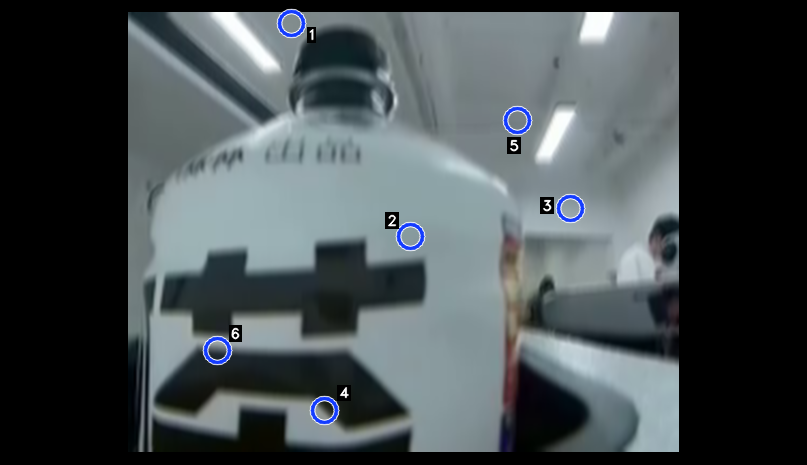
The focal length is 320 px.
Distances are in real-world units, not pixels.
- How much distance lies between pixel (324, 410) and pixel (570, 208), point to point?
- Around 534 cm.
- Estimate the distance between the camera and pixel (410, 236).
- Around 8 cm.
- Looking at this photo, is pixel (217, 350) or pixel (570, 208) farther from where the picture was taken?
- Pixel (570, 208).
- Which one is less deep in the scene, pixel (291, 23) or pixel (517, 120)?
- Pixel (291, 23).
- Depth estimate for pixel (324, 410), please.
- Around 7 cm.
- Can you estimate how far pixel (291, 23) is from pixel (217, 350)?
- Around 367 cm.
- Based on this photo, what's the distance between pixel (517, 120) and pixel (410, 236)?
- Around 440 cm.
